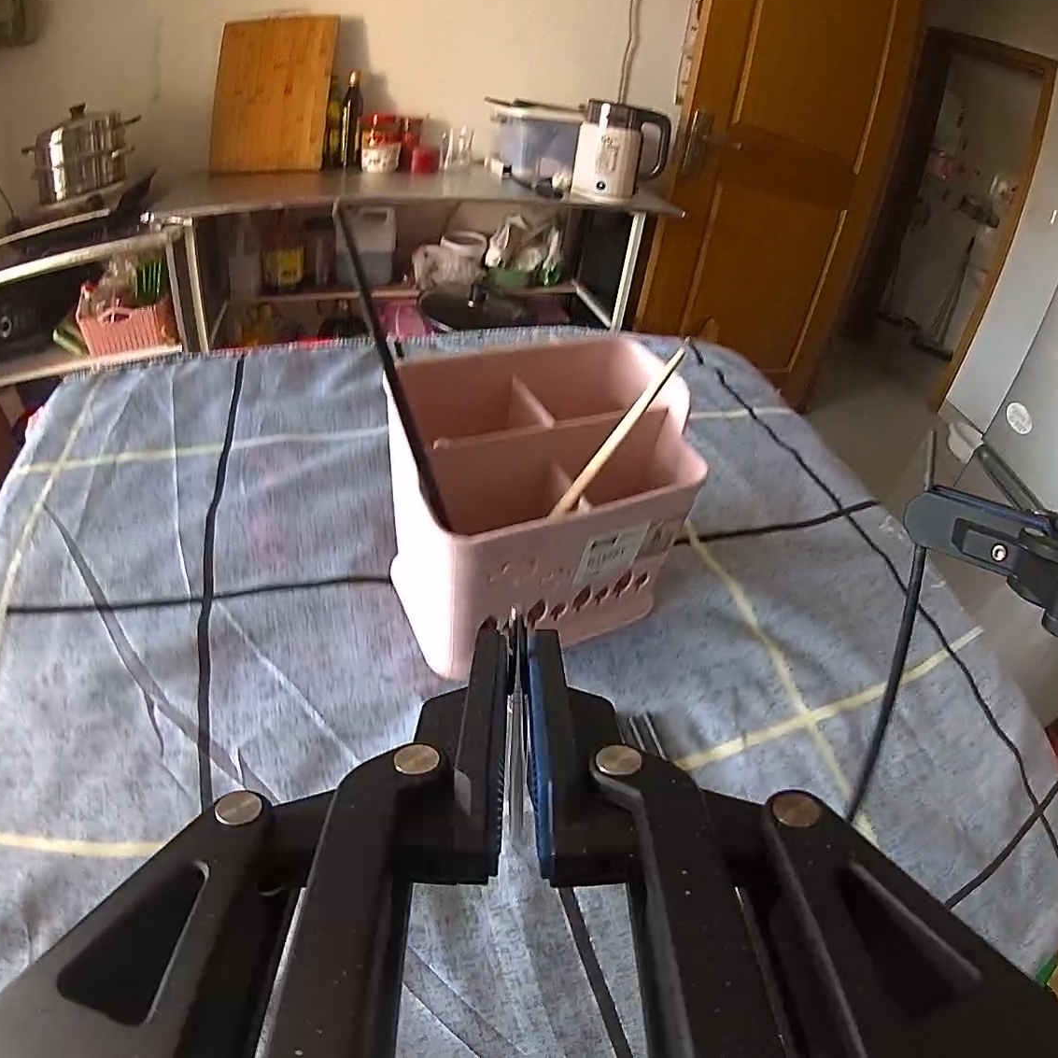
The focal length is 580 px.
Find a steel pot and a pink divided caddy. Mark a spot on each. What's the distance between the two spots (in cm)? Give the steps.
Steel pot: pixel (84, 153), depth ≈ 80.9 cm
Pink divided caddy: pixel (462, 575), depth ≈ 24.8 cm
Offset across the image ≈ 122.1 cm
Depth offset = 80.9 - 24.8 = 56.1 cm
Total distance = √(offset across the image² + depth offset²) = √(122.1² + 56.1²) = 134.4 cm
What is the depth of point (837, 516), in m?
0.442
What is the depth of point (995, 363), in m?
1.960
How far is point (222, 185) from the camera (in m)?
1.083
